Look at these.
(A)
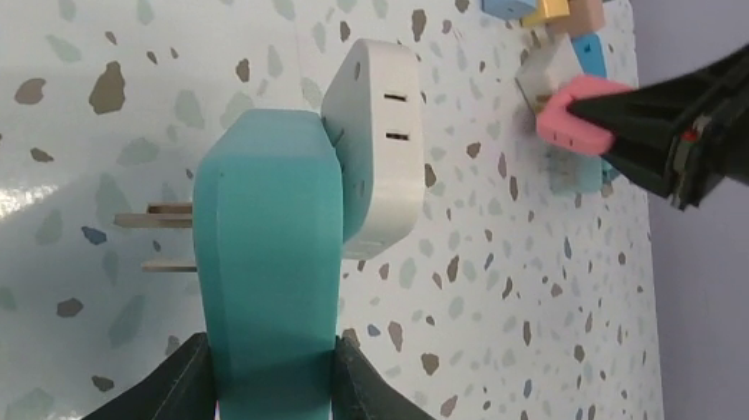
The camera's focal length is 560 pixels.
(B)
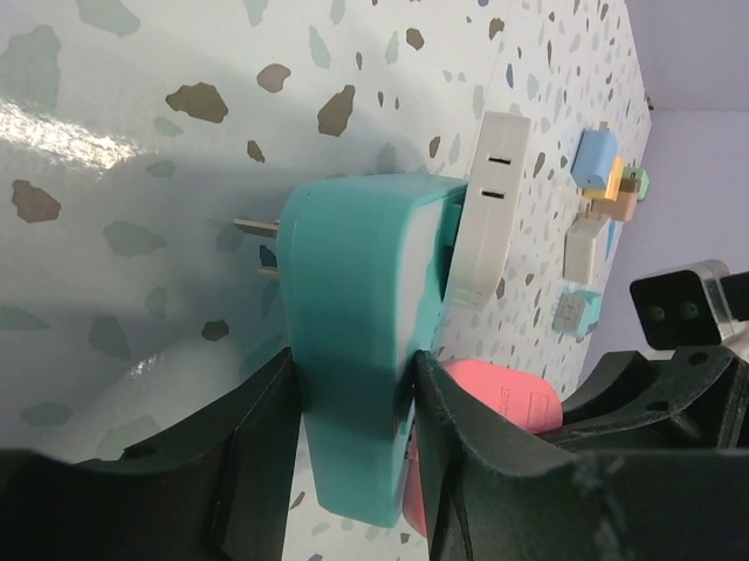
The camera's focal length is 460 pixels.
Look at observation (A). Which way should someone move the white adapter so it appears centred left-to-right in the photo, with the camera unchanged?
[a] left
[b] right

[a]

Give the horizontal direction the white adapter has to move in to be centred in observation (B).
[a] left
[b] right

[a]

